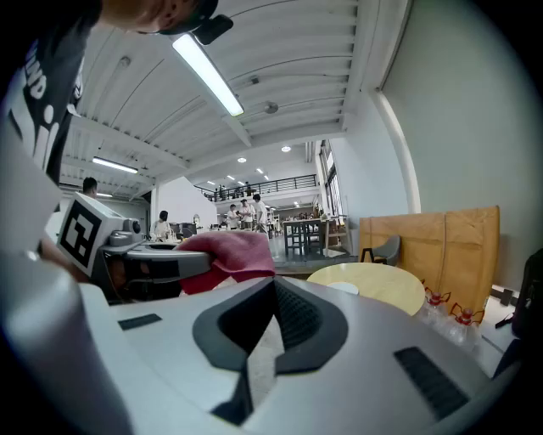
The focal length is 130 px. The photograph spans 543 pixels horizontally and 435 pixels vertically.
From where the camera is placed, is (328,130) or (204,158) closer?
(328,130)

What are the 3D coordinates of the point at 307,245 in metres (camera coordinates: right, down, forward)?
(0.829, 0.799, 2.956)

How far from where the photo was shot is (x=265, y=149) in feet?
8.699

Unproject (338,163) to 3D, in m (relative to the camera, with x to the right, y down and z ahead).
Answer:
(1.781, -1.351, 3.150)

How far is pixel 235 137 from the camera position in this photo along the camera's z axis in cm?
248.1

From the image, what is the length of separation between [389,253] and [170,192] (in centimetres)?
572.9

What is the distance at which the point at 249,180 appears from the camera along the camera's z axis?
4.896 meters

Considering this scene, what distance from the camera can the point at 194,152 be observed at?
107.27 inches

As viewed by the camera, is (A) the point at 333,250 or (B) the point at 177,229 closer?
(A) the point at 333,250

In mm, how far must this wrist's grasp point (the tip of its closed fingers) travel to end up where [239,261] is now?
57

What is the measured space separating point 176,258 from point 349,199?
3.174m

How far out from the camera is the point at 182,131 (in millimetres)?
1929

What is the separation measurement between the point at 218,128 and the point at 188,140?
772mm

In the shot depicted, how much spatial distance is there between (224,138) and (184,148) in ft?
3.363

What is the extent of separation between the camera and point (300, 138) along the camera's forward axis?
7.679ft

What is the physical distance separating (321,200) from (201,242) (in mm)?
4944

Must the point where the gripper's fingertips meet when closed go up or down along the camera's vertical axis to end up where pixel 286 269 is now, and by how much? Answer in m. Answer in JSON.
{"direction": "down", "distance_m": 1.022}

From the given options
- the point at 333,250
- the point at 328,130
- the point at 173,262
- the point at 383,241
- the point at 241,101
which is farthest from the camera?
the point at 333,250

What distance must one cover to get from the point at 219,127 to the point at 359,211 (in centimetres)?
317.8

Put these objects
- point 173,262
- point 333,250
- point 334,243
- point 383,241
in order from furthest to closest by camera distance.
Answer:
point 334,243 > point 333,250 > point 383,241 > point 173,262

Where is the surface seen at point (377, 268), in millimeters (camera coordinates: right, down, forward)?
(646, 346, 617)

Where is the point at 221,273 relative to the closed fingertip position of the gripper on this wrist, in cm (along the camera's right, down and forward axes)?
(-6.0, 2.7, 4.5)

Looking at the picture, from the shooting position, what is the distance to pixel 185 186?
4306 millimetres

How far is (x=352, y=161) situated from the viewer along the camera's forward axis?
2.201 metres

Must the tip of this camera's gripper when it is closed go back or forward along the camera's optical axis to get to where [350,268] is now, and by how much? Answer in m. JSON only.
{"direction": "forward", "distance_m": 0.622}

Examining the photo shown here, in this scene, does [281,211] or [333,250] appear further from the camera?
[281,211]

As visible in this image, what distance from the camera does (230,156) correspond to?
279.6cm
